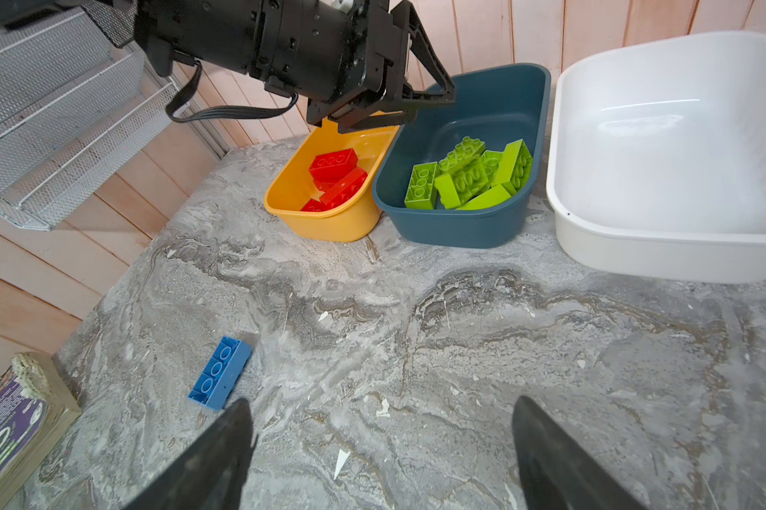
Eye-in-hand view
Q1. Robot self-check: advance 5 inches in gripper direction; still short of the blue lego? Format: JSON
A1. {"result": true}

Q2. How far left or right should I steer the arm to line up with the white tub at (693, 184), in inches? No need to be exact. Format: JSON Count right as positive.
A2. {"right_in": 11}

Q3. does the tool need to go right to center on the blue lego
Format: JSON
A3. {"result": false}

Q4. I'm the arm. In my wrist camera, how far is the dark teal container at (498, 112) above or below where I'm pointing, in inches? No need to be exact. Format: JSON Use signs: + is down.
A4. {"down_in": -2}

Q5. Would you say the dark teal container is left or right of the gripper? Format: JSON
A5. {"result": "right"}

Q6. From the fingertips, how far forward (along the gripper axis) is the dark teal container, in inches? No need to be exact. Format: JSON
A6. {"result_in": 16}

